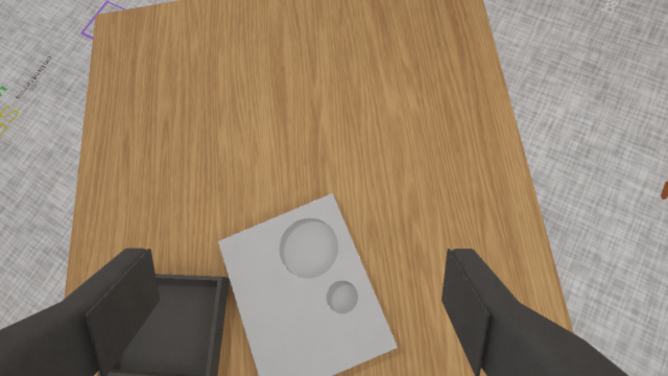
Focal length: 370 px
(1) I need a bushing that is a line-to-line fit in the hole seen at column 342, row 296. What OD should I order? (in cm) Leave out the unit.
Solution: 2.7
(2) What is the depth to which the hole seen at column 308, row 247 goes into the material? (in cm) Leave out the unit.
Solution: 0.6
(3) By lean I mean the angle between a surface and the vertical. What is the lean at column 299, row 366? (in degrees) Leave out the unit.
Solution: 90
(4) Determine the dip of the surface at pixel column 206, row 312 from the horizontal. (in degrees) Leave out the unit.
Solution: 0
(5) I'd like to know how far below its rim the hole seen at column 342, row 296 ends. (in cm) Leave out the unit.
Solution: 0.8
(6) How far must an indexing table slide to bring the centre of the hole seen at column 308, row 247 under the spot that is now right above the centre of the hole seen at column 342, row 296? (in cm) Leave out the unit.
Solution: 5.1
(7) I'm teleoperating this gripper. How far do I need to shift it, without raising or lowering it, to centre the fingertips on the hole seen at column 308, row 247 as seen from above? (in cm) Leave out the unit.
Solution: 5.1
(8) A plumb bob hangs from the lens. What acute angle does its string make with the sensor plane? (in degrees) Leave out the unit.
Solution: 72
